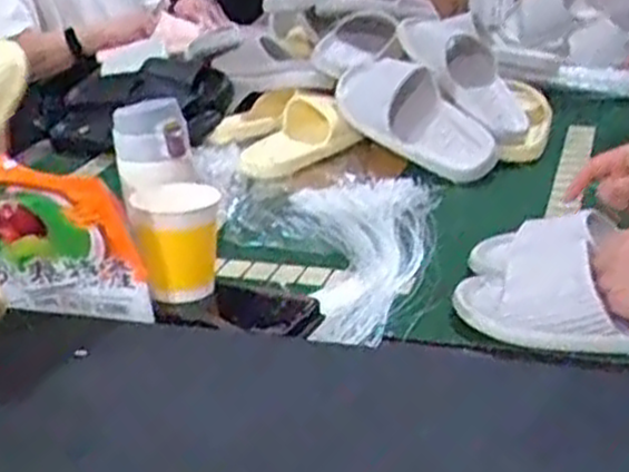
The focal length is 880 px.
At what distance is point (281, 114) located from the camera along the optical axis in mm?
1423

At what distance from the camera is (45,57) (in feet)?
6.60

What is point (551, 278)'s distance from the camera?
2.671 feet

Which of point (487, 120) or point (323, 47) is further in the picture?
point (323, 47)

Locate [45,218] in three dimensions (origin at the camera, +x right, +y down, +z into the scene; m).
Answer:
(-0.203, -0.013, 0.672)

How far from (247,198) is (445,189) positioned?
0.27 meters

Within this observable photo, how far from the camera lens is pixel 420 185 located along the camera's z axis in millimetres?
1186

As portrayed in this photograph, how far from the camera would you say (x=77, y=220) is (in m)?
0.66

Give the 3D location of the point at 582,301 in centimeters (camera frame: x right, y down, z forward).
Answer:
(24.3, 5.9, 78.4)

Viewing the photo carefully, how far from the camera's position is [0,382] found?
596 millimetres

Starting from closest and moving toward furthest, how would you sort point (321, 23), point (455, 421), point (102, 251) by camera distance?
point (455, 421) < point (102, 251) < point (321, 23)

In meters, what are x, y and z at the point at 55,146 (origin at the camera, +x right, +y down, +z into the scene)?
(-0.436, -0.151, 1.501)

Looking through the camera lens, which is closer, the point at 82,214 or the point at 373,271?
the point at 82,214

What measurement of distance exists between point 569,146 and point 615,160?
45.0 centimetres

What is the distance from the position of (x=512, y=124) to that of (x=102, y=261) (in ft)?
2.71

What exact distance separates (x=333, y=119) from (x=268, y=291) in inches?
24.31

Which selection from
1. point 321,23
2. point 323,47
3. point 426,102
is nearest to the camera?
point 426,102

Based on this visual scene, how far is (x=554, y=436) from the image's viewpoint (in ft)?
1.63

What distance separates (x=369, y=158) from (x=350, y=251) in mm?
331

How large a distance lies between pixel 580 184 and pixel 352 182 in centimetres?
32.7

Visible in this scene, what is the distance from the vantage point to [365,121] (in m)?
1.31

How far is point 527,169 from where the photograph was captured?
125.1 cm

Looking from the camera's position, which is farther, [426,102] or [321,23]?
[321,23]
